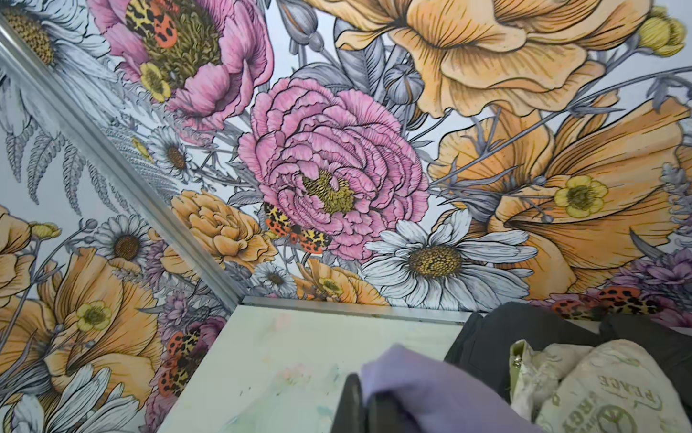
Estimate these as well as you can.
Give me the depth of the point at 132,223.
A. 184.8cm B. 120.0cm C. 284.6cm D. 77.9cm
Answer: D
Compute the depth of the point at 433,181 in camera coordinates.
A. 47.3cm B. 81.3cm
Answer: A
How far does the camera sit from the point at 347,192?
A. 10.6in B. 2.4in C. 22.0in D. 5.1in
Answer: C
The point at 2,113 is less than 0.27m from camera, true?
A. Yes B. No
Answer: B
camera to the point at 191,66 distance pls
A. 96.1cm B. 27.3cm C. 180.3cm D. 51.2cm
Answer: D
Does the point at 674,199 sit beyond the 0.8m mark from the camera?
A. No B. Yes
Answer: A
